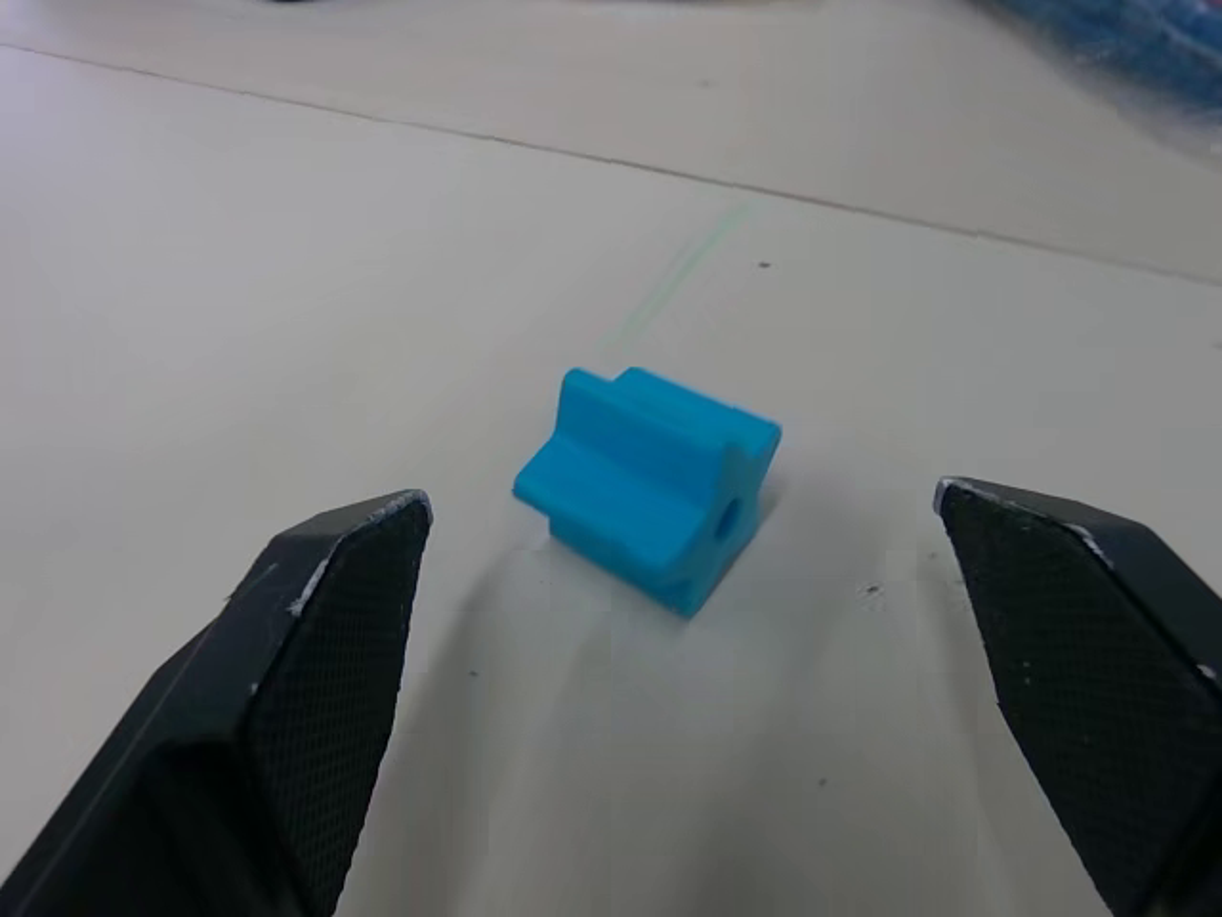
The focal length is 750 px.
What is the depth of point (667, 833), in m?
0.095
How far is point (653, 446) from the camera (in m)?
0.108
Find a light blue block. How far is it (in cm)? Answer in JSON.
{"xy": [650, 488], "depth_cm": 11.0}
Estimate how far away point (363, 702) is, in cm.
7.8
